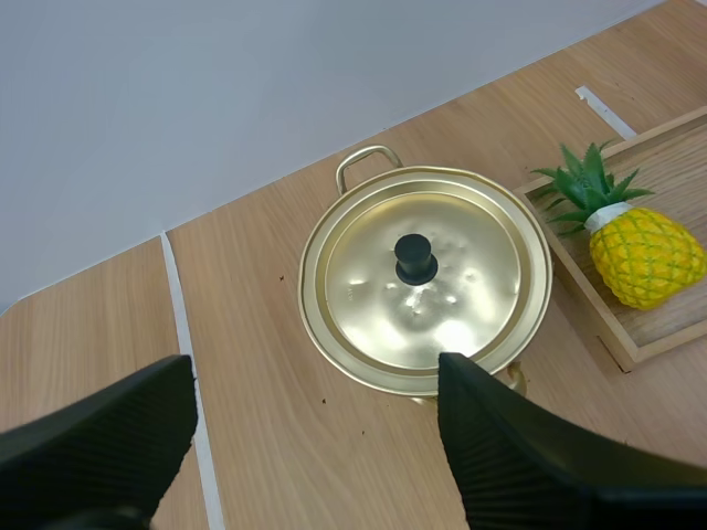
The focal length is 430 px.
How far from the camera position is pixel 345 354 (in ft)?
0.91

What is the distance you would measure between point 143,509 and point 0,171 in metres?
0.37

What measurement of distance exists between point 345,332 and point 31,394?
334 millimetres

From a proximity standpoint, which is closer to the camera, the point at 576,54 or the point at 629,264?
the point at 629,264

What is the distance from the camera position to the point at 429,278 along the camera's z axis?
28.1 centimetres

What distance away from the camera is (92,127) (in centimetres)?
33.9

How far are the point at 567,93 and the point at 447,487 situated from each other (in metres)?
0.38

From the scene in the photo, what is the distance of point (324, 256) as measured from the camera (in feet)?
1.04

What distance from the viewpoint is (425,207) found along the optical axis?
31.7cm

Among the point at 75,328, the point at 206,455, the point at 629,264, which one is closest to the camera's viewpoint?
the point at 629,264

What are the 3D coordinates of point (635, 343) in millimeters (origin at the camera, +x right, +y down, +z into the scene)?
(194, 59, 298)

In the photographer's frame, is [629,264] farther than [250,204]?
No

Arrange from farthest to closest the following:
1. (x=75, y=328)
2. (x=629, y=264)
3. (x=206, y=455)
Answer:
(x=75, y=328), (x=206, y=455), (x=629, y=264)

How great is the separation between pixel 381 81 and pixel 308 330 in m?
0.25

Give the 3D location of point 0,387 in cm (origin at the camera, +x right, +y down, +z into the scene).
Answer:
(-35.1, 12.6, 41.9)

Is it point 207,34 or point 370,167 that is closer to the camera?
point 207,34

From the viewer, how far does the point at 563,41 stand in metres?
0.45

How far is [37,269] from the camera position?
0.44m

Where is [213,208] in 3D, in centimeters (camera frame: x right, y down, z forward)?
(-15.5, -5.5, 46.1)

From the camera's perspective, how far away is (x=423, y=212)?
1.029 ft

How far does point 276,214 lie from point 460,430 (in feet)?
1.21

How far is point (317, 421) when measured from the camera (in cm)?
33.4

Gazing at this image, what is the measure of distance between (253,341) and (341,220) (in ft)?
0.46
